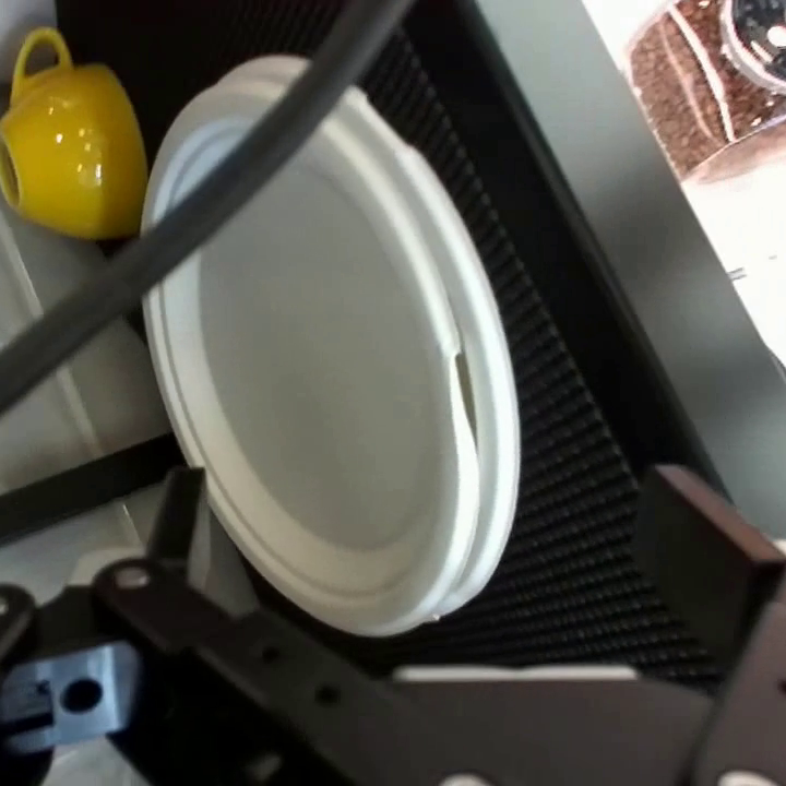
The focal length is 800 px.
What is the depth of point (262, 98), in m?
0.276
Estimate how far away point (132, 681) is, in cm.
11.5
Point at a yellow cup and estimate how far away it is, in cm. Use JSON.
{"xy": [69, 145], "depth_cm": 42.1}
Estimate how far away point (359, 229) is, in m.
0.269
